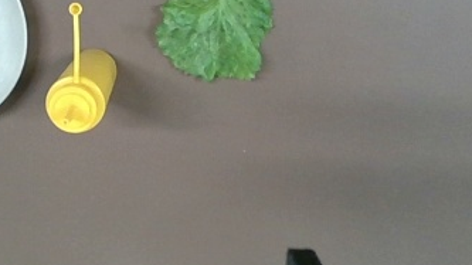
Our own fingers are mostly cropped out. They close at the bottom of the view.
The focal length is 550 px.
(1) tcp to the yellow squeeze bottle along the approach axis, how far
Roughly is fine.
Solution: 27 centimeters or so.
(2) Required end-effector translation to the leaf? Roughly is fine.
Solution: Travel 6 centimeters right, 6 centimeters up and 39 centimeters forward.
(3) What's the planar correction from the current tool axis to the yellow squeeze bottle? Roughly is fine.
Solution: 5 centimeters left and 0 centimeters up to line up with the yellow squeeze bottle.
